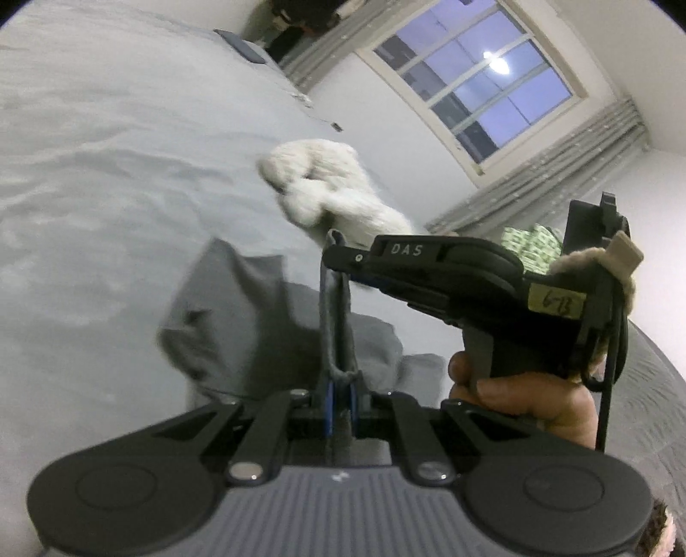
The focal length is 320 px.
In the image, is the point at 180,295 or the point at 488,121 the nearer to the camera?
the point at 180,295

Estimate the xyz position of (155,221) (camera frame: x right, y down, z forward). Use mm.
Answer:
(-160, -70, 239)

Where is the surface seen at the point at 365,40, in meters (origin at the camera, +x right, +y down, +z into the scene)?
(0.193, -1.918, 1.763)

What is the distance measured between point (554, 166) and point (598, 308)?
248.8cm

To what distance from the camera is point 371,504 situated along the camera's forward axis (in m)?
0.051

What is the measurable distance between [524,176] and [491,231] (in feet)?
1.677

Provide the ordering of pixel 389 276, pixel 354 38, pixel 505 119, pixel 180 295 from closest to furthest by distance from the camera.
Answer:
pixel 389 276
pixel 180 295
pixel 354 38
pixel 505 119

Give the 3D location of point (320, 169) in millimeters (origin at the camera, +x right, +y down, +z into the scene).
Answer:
(-31, -222, 503)

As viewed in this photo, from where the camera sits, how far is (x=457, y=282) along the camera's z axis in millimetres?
141

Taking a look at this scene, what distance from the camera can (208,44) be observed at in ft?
2.291

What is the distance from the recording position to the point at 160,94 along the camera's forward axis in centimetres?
34.8

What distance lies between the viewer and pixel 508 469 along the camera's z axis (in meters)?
0.055

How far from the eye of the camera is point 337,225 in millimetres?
475

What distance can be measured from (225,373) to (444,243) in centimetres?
16.7

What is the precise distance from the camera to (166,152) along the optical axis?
0.295m

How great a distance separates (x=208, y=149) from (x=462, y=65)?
2502 mm

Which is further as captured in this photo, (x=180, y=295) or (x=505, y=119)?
(x=505, y=119)

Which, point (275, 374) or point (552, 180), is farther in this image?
point (552, 180)

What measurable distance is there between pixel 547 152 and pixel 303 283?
2.395 metres

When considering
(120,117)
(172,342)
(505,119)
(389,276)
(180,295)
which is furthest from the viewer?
(505,119)

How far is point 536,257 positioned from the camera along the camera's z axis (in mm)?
1046

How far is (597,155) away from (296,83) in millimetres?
2384

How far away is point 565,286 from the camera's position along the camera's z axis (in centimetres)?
12.1
